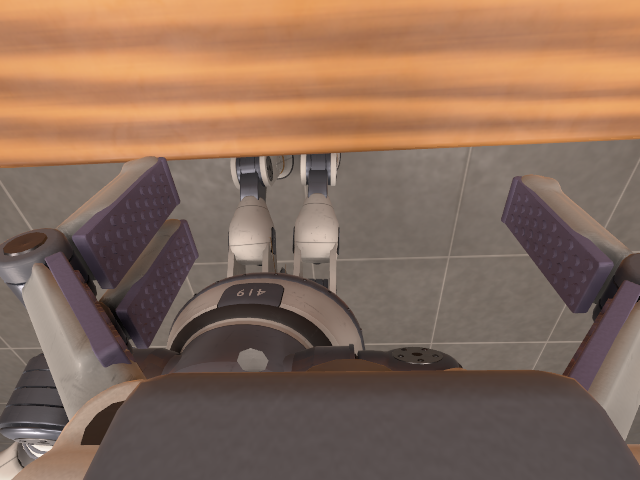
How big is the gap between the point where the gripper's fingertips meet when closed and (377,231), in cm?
135.2

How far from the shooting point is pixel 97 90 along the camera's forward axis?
13.49 inches

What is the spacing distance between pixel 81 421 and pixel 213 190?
1398mm

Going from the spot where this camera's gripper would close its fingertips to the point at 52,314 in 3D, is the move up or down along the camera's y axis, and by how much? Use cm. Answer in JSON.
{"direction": "down", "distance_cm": 2.7}

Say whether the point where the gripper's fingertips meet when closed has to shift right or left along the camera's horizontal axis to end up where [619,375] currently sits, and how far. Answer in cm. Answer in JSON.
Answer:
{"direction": "right", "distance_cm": 4.5}

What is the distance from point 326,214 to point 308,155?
16.0 centimetres

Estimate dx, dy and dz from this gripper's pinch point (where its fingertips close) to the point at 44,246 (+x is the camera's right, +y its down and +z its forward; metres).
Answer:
(-0.071, 0.015, -0.052)

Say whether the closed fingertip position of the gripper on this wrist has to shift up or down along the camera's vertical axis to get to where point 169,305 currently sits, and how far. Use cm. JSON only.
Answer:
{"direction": "down", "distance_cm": 3.7}

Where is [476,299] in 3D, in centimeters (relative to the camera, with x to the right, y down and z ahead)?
(75.1, 28.6, 168.0)

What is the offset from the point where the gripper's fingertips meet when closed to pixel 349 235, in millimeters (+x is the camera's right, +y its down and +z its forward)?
(117, -6, 1348)

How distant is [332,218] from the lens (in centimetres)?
79.6

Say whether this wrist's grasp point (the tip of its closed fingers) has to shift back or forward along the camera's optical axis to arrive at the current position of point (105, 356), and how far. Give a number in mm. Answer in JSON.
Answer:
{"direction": "back", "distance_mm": 75}

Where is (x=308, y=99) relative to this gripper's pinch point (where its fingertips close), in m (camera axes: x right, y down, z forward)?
(-0.019, -0.124, 0.210)

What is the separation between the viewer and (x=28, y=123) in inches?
14.35

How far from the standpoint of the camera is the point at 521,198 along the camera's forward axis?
0.118 metres

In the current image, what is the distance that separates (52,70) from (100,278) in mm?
355

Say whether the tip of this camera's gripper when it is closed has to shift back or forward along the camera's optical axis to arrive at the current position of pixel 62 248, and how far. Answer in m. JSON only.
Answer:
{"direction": "back", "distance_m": 0.049}

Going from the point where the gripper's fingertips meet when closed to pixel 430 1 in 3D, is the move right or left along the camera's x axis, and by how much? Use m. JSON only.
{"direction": "right", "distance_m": 0.084}

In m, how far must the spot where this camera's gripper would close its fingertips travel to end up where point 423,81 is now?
0.255

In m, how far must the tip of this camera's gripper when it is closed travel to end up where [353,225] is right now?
1.325
